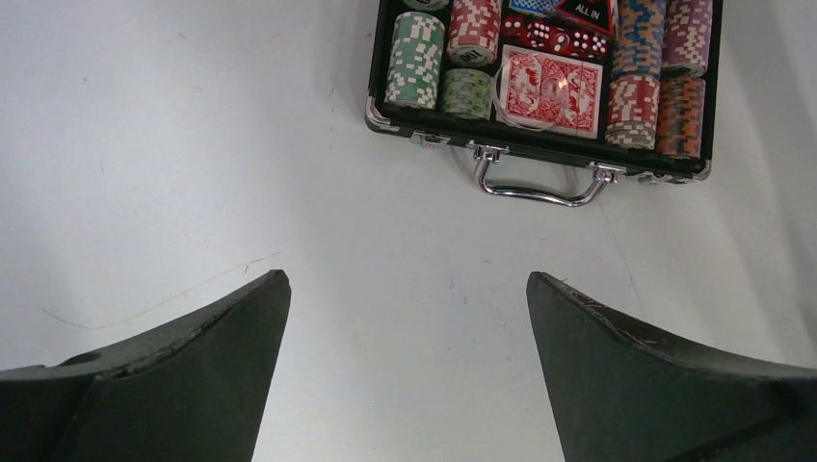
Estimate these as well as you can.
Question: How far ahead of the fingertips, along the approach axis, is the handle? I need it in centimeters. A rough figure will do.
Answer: 17 cm

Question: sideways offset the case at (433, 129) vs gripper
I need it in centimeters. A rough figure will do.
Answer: right 2 cm

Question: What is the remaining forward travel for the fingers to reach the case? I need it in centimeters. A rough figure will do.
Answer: 18 cm

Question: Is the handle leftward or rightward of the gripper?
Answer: right

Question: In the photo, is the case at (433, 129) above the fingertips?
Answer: yes

